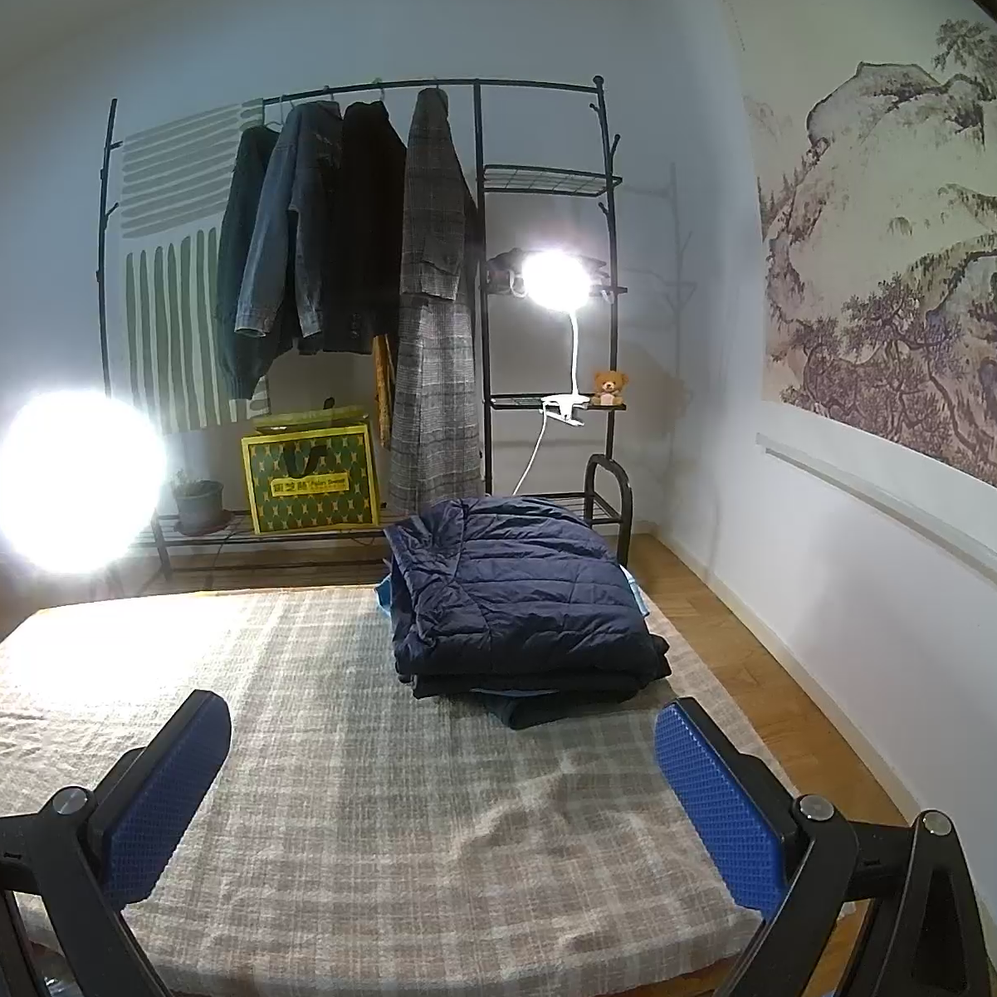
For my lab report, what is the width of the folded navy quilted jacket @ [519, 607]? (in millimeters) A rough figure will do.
301 millimeters.
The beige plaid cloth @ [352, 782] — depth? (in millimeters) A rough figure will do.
478 millimeters.
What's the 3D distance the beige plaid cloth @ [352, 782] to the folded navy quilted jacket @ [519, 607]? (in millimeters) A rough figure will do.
265 millimeters.
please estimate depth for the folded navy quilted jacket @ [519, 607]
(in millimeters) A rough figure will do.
576 millimeters.
